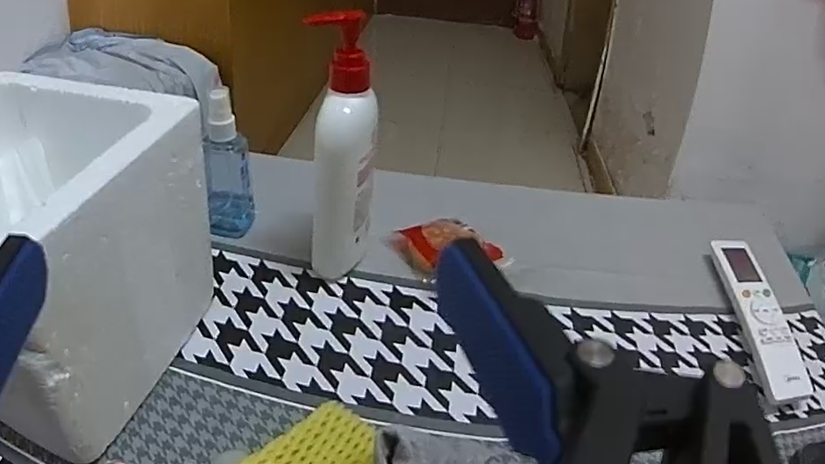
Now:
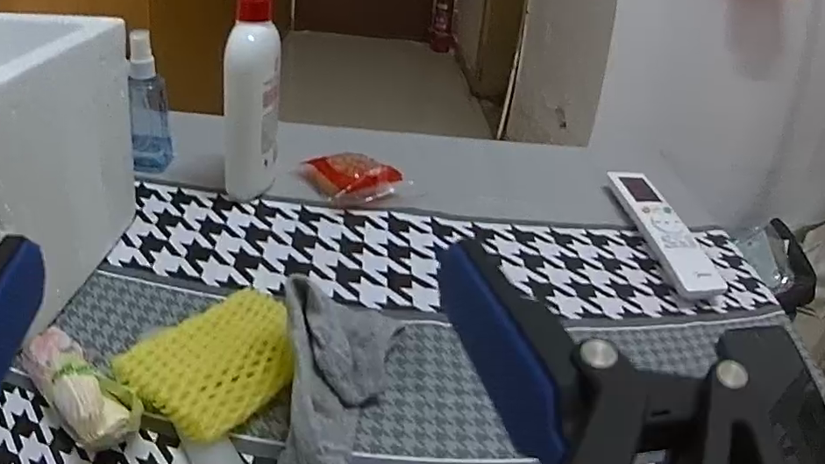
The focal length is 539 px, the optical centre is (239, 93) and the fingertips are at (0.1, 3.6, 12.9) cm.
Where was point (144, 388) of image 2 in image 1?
out of view
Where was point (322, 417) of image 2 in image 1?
out of view
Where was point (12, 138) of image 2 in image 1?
[69, 285]
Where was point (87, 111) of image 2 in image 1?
[158, 219]
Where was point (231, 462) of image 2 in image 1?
out of view
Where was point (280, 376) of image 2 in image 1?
out of view
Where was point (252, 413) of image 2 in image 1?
out of view
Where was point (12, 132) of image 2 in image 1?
[69, 278]
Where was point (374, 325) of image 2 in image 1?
[463, 463]
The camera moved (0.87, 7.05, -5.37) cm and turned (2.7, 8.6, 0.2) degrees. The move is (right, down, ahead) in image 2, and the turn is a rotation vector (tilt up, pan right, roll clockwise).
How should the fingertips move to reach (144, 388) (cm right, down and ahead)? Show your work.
Match in image 1: out of view, so can't triangulate
Depth by eye ≈ 22.6 cm
Right of the camera ≈ -4.5 cm
Down from the camera ≈ 14.0 cm
Offset = (right, down, depth) - fingertips = (-4.5, 14.0, 22.6) - (0.1, 3.6, 12.9) = (-4.6, 10.4, 9.7) cm
Is that point where the fingertips would close? no
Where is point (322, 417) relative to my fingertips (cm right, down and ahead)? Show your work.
Match in image 1: out of view, so can't triangulate
Depth by eye ≈ 22.4 cm
Right of the camera ≈ 4.0 cm
Down from the camera ≈ 15.6 cm
Offset = (right, down, depth) - fingertips = (4.0, 15.6, 22.4) - (0.1, 3.6, 12.9) = (3.9, 12.0, 9.5) cm
Is that point where the fingertips would close? no
